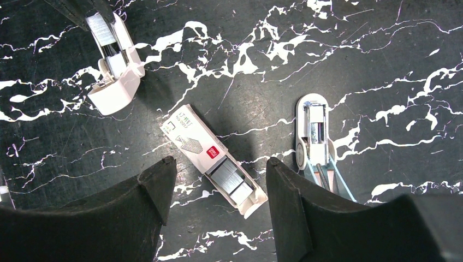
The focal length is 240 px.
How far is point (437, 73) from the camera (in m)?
0.215
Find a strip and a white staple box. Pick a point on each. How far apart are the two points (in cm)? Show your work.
Strip: pixel (102, 28), depth ~ 17.8 cm
White staple box: pixel (210, 158), depth ~ 19.8 cm
Gap in the image plane ~ 12.9 cm
Depth gap = 19.8 - 17.8 = 2.0 cm
Straight-line distance = sqrt(gap in the image plane**2 + depth gap**2) = sqrt(12.9**2 + 2.0**2) = 13.1 cm
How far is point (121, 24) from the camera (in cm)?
19.8
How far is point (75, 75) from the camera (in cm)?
21.1
